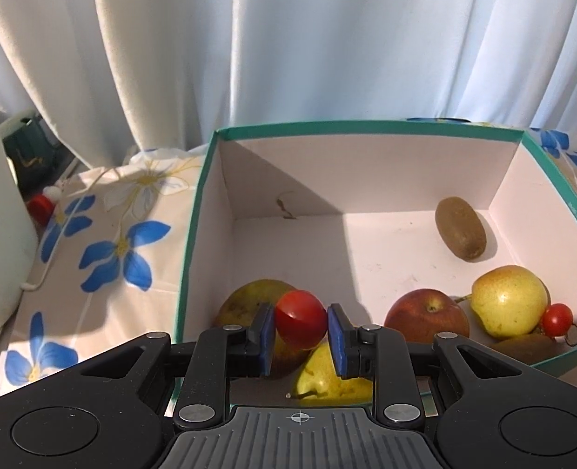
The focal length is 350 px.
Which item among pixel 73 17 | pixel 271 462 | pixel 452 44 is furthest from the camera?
pixel 452 44

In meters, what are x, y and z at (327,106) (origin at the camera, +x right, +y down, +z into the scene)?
(0.051, -0.171, 0.443)

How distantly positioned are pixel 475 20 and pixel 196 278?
1.503ft

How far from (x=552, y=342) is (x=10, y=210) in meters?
0.519

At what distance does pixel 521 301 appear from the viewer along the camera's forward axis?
0.214 metres

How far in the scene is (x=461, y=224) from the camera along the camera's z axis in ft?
0.934

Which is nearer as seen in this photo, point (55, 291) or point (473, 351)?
point (473, 351)

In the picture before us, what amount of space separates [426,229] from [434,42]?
0.260 metres

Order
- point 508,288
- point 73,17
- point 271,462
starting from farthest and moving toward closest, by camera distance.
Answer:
point 73,17, point 508,288, point 271,462

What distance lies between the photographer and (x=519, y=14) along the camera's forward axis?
0.322m

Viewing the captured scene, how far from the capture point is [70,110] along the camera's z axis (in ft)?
1.145

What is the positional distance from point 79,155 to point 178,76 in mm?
166

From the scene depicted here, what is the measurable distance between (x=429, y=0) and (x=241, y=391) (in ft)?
1.510

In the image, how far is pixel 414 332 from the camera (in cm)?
20.8

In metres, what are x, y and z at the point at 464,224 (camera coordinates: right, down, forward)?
(0.157, -0.008, 0.284)

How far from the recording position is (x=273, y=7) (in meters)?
0.315

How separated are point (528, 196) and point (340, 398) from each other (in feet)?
0.821

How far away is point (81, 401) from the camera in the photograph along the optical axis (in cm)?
5.8

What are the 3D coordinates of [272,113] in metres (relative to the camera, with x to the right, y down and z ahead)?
(-0.021, -0.156, 0.431)

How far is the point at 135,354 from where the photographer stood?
0.281 ft

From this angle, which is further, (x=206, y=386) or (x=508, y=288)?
(x=508, y=288)

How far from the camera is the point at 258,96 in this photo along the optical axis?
40.3 centimetres

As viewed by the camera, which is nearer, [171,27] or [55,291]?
[55,291]
